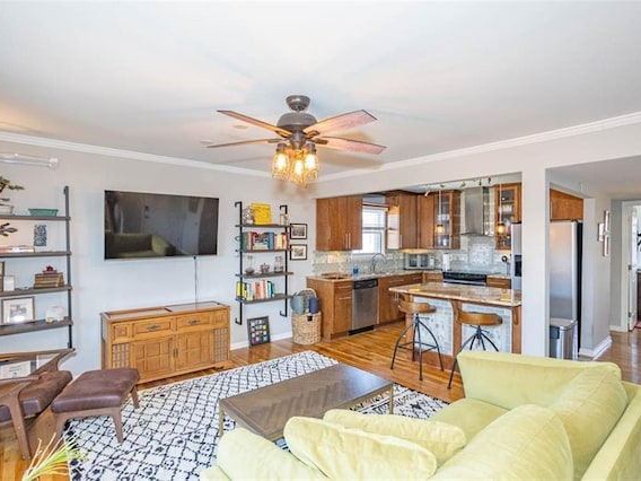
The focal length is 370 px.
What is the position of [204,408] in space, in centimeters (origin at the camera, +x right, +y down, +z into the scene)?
(-104, 150, 329)

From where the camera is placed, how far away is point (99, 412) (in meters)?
2.69

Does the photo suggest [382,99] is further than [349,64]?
Yes

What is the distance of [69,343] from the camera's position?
3.71m

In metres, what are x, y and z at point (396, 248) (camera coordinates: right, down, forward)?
(1.48, 0.16, 7.20)

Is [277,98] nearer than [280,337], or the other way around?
[277,98]

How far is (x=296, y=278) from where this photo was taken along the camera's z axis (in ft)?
19.4

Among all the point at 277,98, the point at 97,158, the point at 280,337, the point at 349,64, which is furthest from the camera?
the point at 280,337

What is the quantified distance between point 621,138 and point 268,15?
298 cm

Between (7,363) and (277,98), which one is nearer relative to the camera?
(277,98)

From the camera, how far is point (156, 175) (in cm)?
450

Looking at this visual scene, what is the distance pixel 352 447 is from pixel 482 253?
6.52 meters

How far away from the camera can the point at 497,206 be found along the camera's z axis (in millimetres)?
6390

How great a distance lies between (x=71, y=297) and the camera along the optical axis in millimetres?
3851

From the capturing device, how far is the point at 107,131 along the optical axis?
134 inches

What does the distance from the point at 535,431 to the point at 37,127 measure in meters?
4.18

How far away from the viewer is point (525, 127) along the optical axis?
3202 millimetres

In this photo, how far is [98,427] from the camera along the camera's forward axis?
2.96m

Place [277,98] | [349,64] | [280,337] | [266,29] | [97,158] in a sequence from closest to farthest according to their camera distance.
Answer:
[266,29]
[349,64]
[277,98]
[97,158]
[280,337]

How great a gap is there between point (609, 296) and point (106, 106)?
707 cm

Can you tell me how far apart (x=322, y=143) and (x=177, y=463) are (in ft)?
7.88

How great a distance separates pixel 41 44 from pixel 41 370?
8.16ft

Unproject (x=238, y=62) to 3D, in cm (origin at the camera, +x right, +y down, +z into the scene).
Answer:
(-46, -100, 208)
